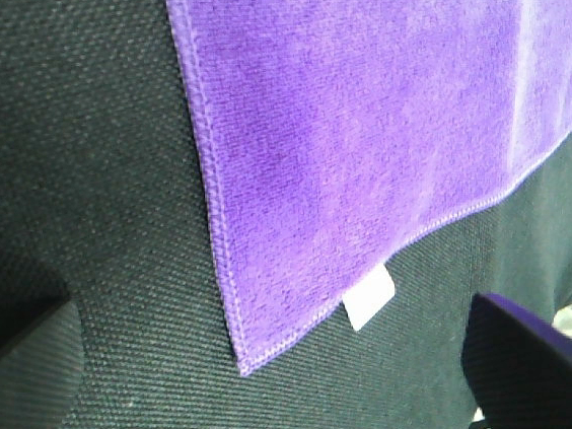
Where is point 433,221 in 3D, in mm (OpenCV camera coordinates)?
(64, 3, 220)

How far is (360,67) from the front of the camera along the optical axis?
160 millimetres

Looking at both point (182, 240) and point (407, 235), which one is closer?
point (182, 240)

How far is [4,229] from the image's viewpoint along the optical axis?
10.1 cm

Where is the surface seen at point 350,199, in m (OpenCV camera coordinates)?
(0.023, -0.005, 0.176)

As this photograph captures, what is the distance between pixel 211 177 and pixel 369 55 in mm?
69

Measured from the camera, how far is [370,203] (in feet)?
0.604

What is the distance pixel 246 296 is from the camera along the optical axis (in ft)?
0.506

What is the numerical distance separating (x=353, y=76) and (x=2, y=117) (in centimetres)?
10.2

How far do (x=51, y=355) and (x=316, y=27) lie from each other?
0.353 feet

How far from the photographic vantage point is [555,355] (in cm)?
9.1

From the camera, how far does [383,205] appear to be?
191 mm

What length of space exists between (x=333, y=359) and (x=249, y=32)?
12.8 centimetres

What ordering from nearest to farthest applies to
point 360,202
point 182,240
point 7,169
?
1. point 7,169
2. point 182,240
3. point 360,202

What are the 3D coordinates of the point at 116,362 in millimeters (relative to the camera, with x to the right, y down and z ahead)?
(-44, 38, 129)

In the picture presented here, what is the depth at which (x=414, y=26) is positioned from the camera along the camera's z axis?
17.2 cm

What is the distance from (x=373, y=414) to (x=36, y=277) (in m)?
0.175

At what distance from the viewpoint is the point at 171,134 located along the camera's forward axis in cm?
12.1

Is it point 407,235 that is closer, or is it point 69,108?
point 69,108

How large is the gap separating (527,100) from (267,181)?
166mm

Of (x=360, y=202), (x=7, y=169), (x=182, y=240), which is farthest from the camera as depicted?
(x=360, y=202)

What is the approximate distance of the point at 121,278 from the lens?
12.2cm

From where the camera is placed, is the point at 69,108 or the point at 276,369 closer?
the point at 69,108
